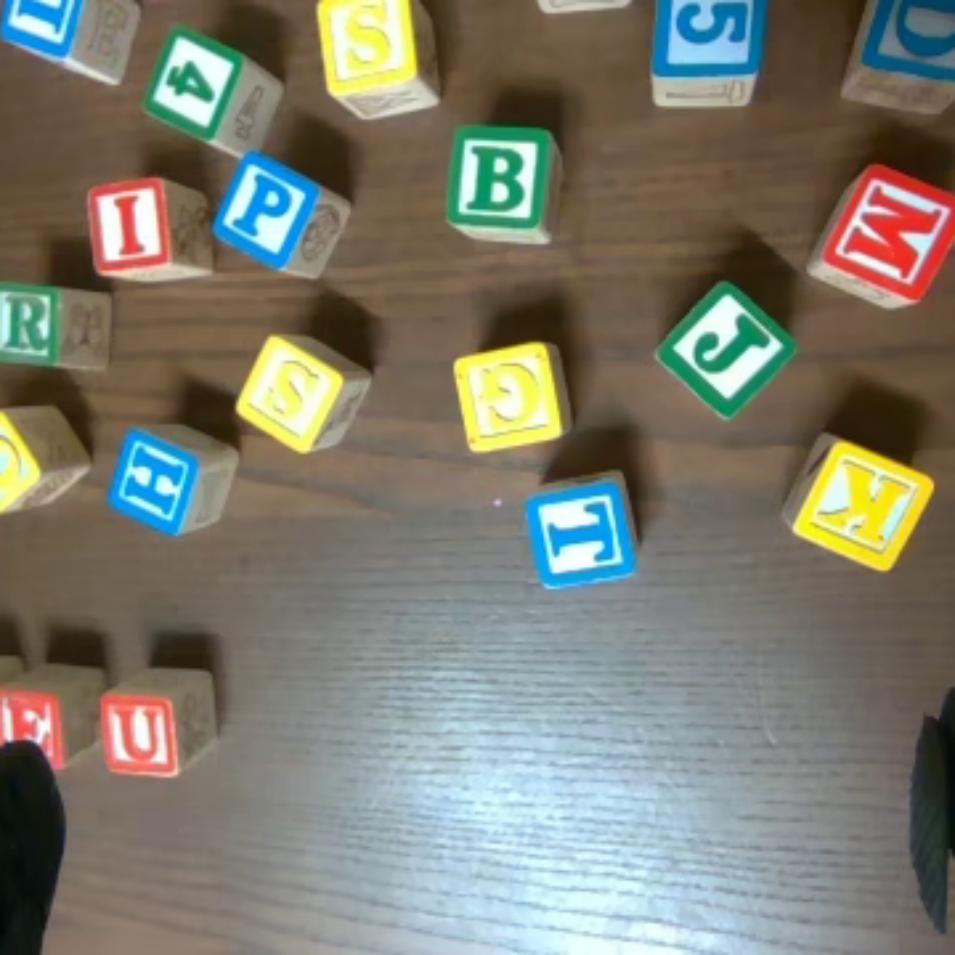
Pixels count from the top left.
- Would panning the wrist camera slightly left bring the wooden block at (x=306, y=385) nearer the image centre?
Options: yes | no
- yes
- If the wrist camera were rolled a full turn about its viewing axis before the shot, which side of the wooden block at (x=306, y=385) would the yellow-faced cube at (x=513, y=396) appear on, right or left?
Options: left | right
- right
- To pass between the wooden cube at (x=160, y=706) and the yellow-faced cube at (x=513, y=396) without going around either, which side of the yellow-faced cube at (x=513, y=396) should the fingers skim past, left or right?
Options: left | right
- left
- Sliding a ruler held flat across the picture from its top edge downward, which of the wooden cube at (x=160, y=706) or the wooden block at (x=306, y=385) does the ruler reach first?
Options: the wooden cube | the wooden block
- the wooden block
